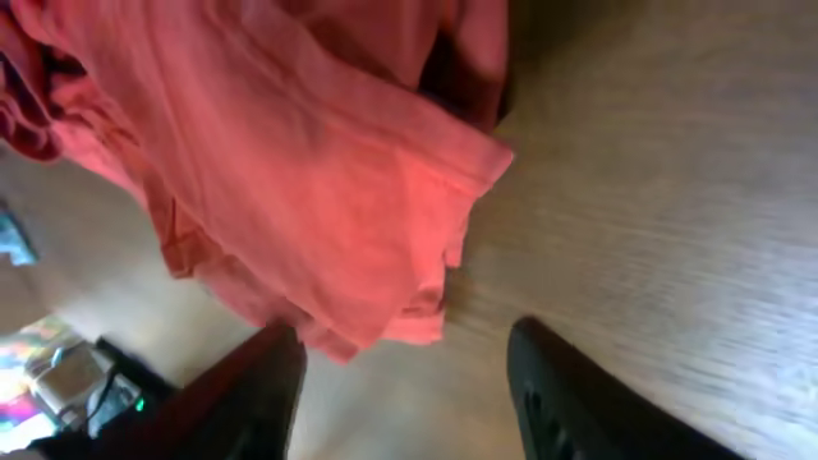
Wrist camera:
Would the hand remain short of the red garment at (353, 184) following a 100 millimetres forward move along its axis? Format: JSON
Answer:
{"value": false}
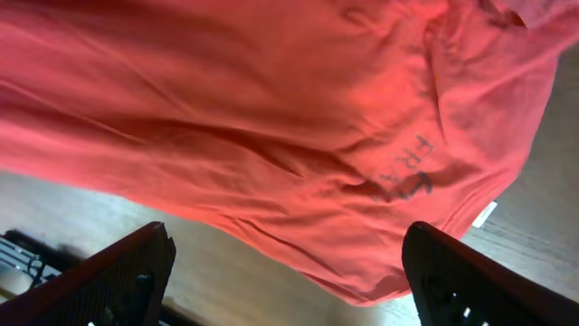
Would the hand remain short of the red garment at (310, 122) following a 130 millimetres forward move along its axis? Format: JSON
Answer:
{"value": true}
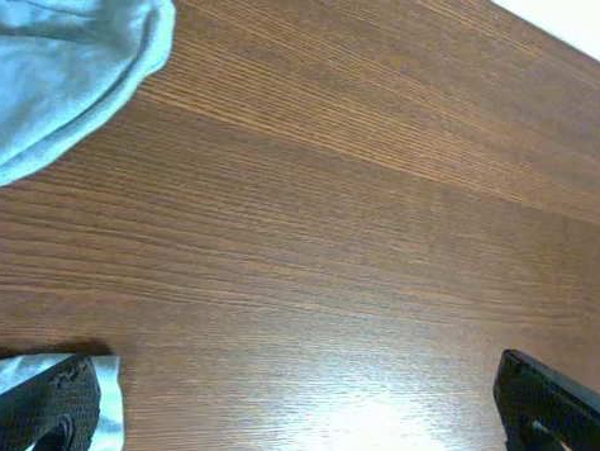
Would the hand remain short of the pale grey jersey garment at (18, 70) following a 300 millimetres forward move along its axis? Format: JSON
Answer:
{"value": false}
